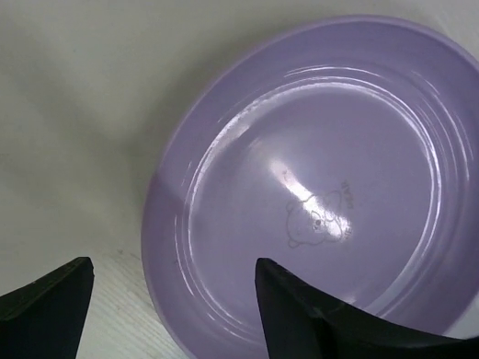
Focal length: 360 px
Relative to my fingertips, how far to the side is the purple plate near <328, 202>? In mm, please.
right by 83 mm
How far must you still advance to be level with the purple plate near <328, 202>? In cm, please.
5.7 cm
